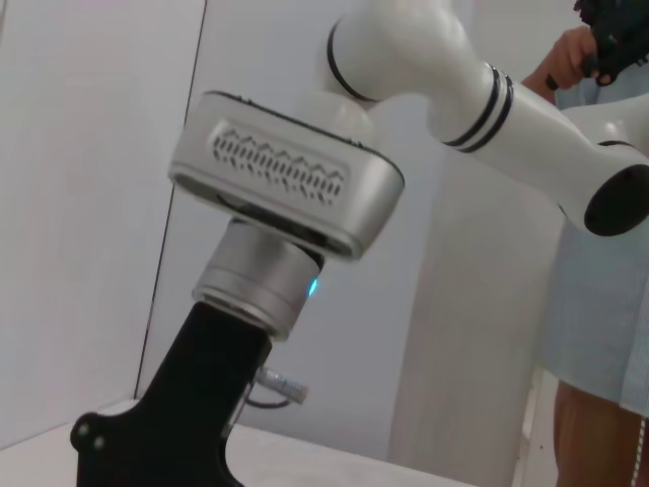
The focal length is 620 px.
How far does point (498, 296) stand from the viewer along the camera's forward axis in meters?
1.807

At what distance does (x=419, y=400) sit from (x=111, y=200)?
1259 mm

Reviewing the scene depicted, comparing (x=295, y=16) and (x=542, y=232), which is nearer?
(x=295, y=16)

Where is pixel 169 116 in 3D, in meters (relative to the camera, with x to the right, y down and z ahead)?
(-0.205, -0.181, 0.862)

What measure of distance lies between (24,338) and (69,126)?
22.7 centimetres

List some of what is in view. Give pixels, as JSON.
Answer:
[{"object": "person", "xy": [598, 264]}]

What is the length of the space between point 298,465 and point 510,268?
120.5cm

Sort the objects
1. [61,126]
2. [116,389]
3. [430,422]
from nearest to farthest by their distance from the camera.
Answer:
[61,126] < [116,389] < [430,422]

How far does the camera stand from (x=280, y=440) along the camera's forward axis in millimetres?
849

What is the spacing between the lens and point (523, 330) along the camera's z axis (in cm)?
180.5

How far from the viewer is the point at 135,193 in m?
0.810

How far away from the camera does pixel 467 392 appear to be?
5.904 ft

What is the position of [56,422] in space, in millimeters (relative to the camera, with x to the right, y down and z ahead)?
(-310, 209, 740)

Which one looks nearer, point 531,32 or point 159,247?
point 159,247

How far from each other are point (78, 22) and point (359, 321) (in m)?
0.523

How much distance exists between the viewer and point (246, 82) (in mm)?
899

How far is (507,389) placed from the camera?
71.32 inches

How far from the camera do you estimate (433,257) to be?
180.6 centimetres
